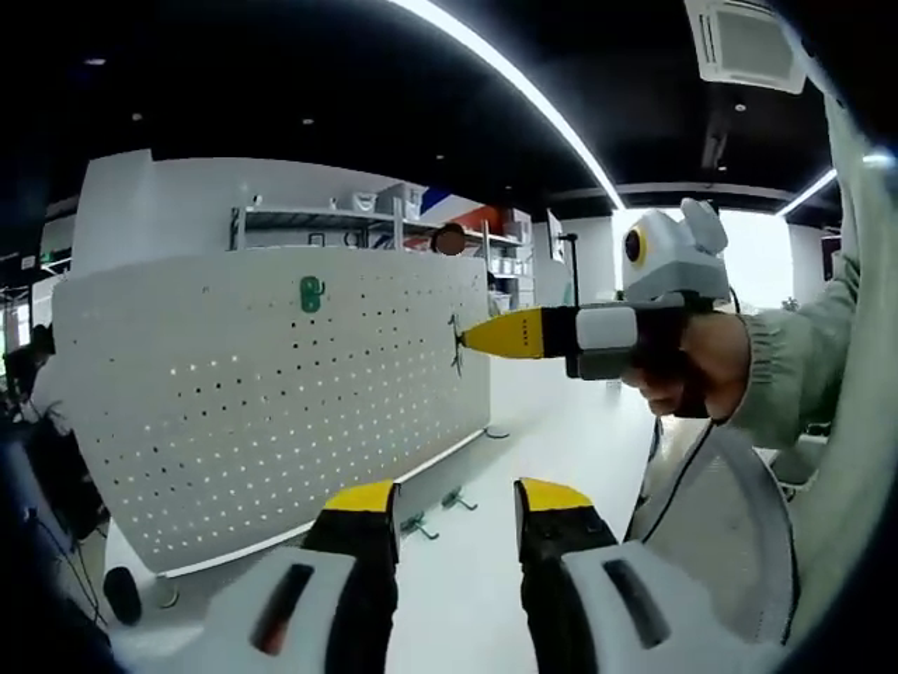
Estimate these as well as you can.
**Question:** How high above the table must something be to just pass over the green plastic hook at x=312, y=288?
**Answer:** 32.8 cm.

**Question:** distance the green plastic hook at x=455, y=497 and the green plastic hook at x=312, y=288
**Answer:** 35.2 cm.

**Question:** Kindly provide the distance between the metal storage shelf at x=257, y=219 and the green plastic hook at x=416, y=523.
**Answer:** 247.4 cm.

